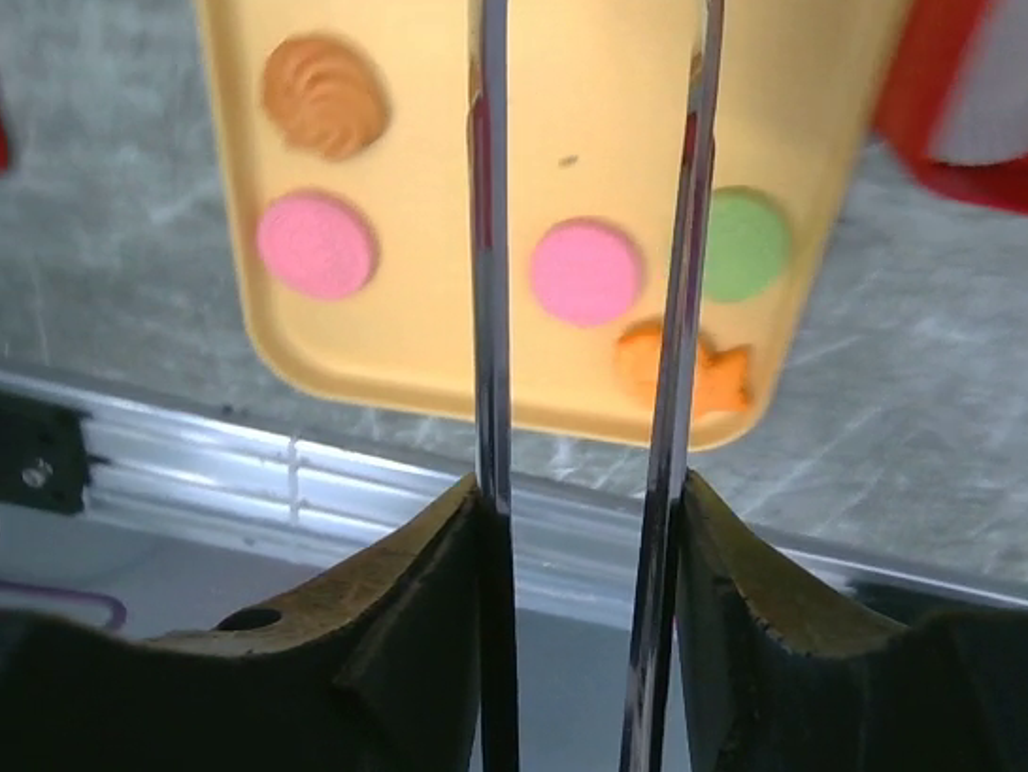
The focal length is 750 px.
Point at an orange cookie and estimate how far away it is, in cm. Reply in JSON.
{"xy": [719, 387], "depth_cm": 31.5}
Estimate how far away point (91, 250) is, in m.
0.303
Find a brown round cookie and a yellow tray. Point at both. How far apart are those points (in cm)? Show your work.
Brown round cookie: pixel (321, 89), depth ≈ 24.8 cm
Yellow tray: pixel (602, 27), depth ≈ 24.4 cm
Gap across the image ≈ 9.6 cm
Depth gap = 24.8 - 24.4 = 0.4 cm
Distance = √(gap across the image² + depth gap²) = √(9.6² + 0.4²) = 9.6 cm
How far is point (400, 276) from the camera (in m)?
0.302
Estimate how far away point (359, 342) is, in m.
0.321
